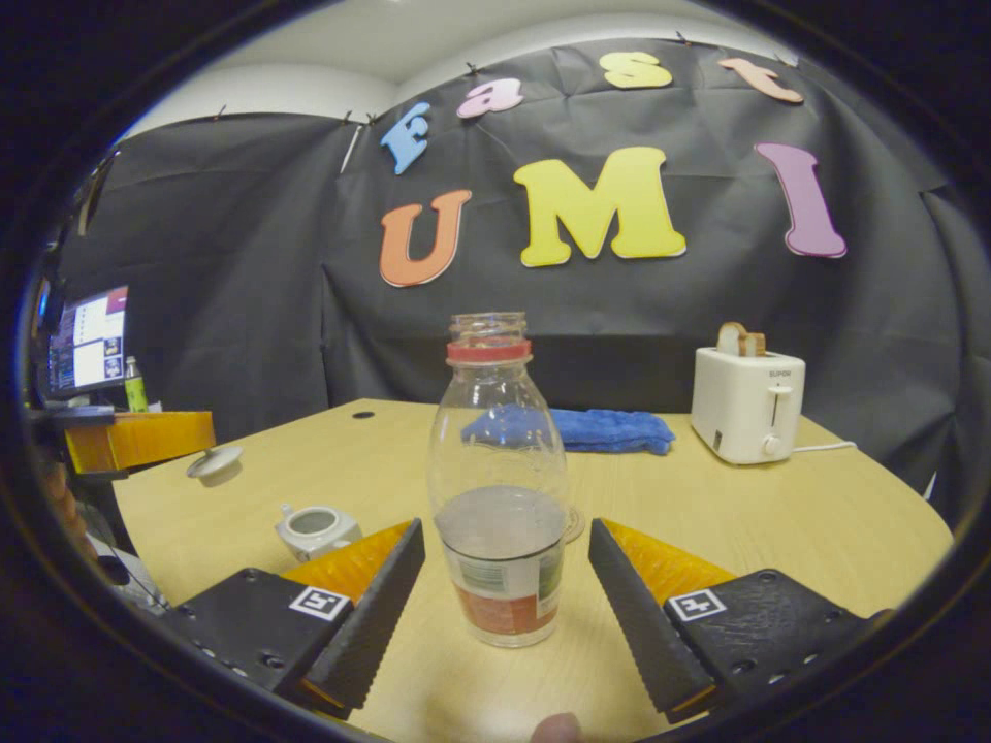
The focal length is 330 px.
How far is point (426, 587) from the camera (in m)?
0.201
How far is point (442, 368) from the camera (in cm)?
89.2
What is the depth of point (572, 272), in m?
0.676
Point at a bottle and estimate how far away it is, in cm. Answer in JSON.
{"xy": [498, 483], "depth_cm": 11.8}
